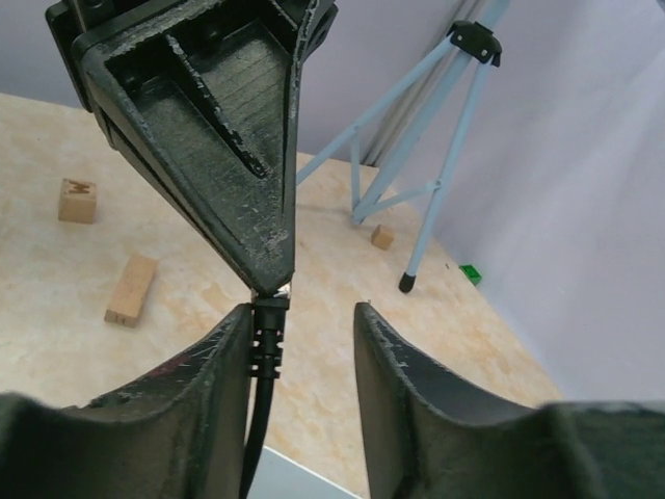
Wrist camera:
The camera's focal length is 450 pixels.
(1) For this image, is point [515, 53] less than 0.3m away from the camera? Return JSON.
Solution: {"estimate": false}
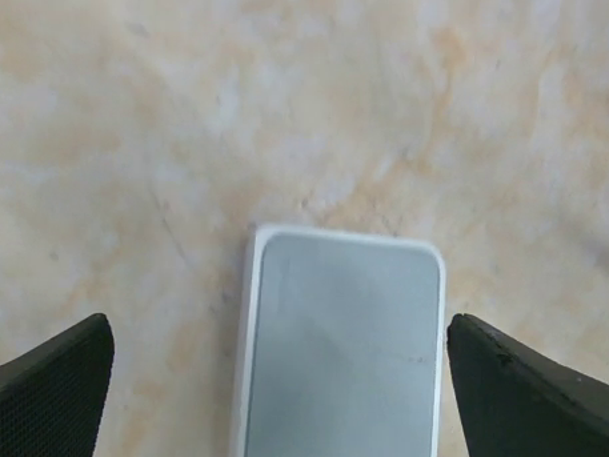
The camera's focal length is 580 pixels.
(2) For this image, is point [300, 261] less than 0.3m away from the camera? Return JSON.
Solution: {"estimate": true}
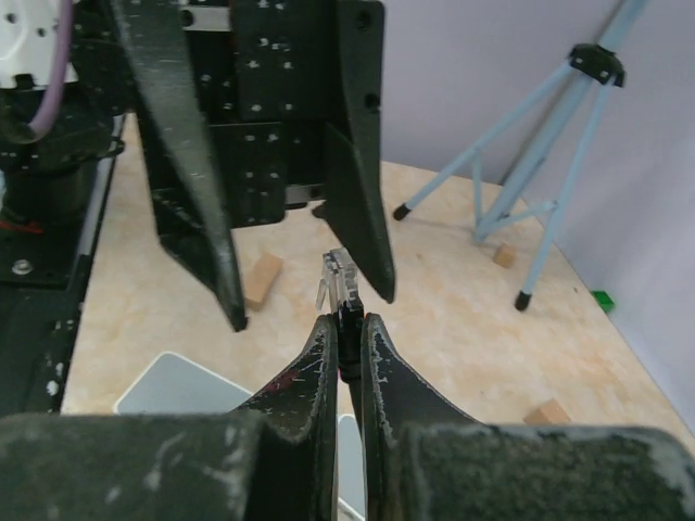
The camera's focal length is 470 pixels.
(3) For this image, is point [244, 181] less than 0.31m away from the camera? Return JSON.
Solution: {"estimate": true}
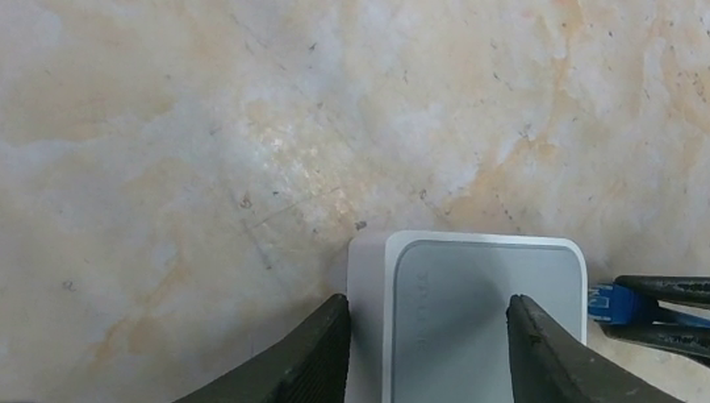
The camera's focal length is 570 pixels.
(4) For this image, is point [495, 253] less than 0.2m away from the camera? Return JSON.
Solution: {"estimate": true}
